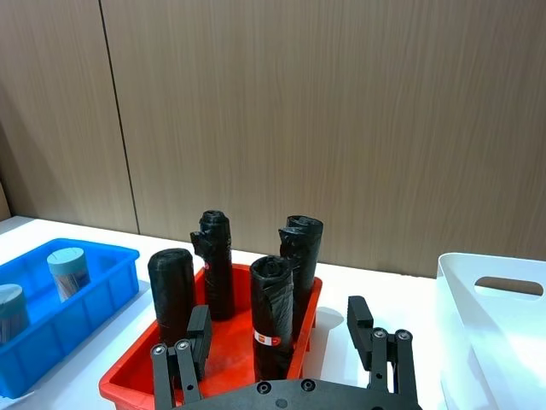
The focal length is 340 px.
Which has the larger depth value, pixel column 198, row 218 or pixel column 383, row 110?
That's pixel column 198, row 218.
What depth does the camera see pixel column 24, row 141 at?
Pixel column 24, row 141 sits about 76.2 centimeters away.
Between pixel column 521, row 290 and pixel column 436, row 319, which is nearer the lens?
That's pixel column 436, row 319.
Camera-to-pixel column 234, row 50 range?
It's 55.7 centimeters away.
